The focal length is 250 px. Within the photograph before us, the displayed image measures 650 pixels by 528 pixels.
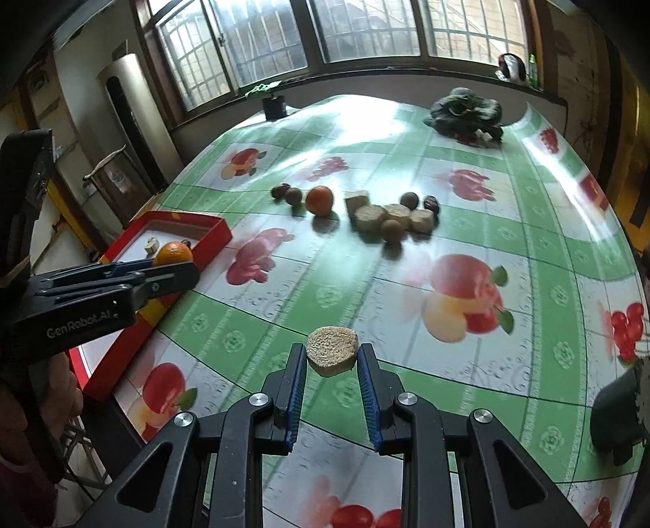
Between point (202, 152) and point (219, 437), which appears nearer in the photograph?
point (219, 437)

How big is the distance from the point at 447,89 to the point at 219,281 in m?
1.36

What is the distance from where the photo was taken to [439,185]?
28.6 centimetres

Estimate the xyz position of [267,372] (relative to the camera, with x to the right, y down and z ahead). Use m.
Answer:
(-0.045, 0.062, 0.177)

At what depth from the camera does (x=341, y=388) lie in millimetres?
159

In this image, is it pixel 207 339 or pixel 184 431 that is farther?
pixel 207 339

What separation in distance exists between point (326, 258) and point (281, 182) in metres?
0.21

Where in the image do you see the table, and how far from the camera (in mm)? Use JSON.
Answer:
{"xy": [467, 406], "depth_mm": 131}

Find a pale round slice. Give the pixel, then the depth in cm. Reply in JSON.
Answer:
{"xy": [332, 349], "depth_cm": 12.2}

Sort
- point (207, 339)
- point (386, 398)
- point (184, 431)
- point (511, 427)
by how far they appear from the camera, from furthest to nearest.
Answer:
point (207, 339)
point (511, 427)
point (386, 398)
point (184, 431)

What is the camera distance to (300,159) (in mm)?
413

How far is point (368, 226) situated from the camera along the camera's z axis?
24.1 cm

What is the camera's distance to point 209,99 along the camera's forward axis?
147.3 cm

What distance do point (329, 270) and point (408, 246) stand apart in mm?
79

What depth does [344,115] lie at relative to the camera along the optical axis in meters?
0.47

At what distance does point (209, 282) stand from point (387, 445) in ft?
0.81

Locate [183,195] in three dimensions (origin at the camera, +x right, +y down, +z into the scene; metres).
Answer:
(-0.291, -0.190, 0.422)

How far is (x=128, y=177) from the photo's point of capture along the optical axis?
1.28 m

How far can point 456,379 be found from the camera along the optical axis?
0.474 feet
